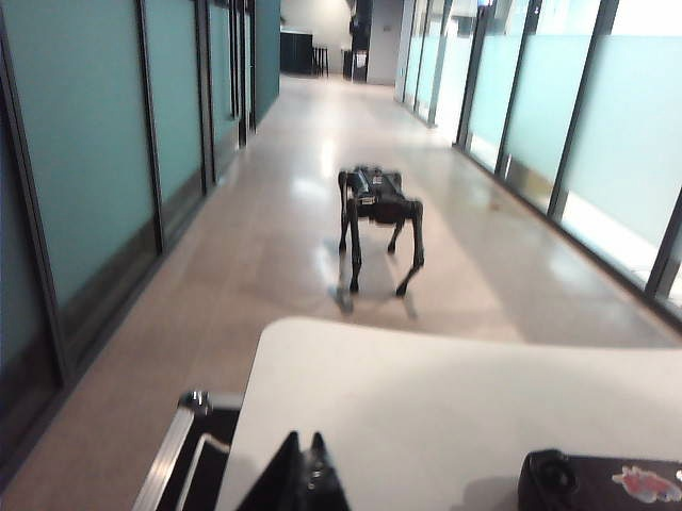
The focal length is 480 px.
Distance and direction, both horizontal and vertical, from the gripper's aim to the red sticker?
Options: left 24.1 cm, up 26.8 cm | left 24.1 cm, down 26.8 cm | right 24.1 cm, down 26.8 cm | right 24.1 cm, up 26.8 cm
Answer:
right 24.1 cm, down 26.8 cm
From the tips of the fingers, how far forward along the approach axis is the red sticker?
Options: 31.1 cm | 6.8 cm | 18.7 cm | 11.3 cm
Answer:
18.7 cm
